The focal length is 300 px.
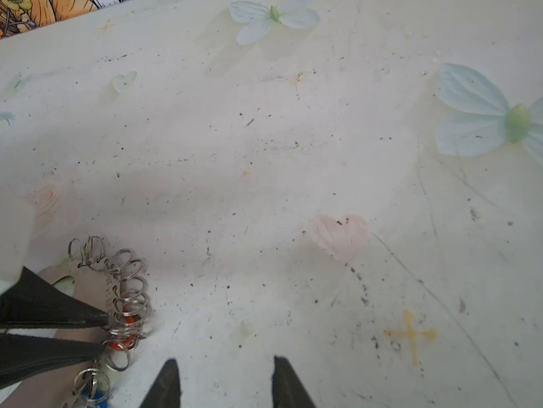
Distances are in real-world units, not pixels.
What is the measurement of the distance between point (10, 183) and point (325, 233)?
1.104 ft

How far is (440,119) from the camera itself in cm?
24.1

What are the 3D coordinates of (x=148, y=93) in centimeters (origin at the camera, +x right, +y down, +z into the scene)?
(-13.8, -11.5, 31.6)

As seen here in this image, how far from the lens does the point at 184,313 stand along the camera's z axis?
0.203 metres

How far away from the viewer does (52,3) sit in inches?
17.99

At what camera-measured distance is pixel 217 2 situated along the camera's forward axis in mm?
372

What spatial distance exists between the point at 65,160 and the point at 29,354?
0.220 meters

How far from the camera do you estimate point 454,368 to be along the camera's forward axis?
6.80 inches

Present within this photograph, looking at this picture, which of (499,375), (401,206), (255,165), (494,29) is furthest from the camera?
(494,29)

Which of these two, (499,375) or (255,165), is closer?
(499,375)

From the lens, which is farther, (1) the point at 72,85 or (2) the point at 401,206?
(1) the point at 72,85

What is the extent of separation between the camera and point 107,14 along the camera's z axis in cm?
41.5

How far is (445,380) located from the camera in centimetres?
17.1

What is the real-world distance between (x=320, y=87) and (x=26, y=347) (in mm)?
273

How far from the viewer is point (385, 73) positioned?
0.270 metres

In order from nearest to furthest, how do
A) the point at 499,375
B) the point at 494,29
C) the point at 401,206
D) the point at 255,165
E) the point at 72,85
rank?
the point at 499,375 → the point at 401,206 → the point at 255,165 → the point at 494,29 → the point at 72,85

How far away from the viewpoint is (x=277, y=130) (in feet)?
0.861

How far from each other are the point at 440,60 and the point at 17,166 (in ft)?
1.414

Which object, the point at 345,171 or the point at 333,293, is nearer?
the point at 333,293

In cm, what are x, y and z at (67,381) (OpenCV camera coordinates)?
(-14.3, 11.7, 19.1)

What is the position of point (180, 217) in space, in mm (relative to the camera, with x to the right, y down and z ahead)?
(-77, 11, 239)

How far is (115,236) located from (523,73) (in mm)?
333

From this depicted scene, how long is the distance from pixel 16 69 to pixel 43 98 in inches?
4.67
